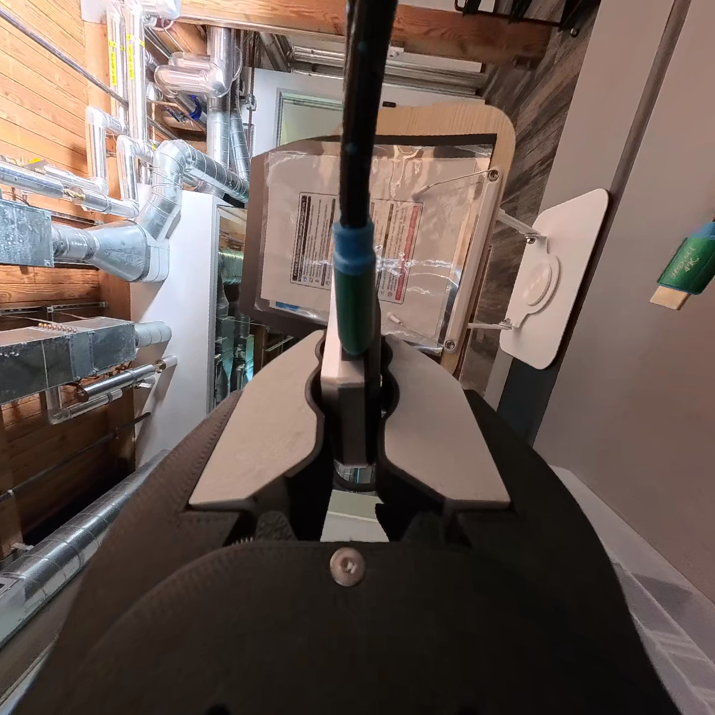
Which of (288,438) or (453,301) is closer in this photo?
(288,438)

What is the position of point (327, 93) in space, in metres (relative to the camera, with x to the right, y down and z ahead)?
(-0.343, -3.026, 3.435)

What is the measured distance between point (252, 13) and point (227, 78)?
50.7cm

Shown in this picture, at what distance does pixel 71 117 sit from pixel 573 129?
3.48m

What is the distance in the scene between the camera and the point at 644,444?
0.25 meters

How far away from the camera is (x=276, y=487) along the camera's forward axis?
0.07m

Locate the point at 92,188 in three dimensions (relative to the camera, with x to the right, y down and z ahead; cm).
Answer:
(-186.9, -118.9, 211.6)

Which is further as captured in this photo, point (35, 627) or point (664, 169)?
point (35, 627)

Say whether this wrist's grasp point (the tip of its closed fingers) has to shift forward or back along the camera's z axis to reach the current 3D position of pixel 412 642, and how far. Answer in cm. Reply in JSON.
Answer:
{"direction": "back", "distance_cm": 10.2}

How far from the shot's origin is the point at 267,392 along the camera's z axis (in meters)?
0.09

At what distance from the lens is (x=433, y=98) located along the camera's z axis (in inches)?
133.73

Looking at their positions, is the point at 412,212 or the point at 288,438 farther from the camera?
the point at 412,212

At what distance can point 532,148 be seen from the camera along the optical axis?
7.093 ft

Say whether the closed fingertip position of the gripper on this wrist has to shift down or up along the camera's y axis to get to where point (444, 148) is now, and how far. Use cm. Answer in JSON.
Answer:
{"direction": "up", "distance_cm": 23.7}

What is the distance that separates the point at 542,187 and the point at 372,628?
2.49 metres

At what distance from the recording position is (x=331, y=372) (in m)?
0.09

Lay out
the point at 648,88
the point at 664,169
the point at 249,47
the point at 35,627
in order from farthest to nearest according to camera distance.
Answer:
1. the point at 249,47
2. the point at 35,627
3. the point at 648,88
4. the point at 664,169

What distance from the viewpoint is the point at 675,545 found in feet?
0.71

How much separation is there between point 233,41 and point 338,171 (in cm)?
336.5

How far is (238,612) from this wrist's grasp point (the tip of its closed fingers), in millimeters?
111

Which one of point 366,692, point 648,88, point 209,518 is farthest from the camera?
point 648,88

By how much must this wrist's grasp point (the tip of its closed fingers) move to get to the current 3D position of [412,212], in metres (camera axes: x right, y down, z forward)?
(0.070, -0.174, 0.235)

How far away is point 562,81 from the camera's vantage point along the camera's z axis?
1.89 meters

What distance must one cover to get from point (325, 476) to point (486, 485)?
39mm

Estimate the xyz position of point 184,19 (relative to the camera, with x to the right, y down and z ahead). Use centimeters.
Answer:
(-133.8, -261.1, 232.0)

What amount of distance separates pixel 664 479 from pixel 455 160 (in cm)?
36.6

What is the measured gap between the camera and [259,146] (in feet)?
11.73
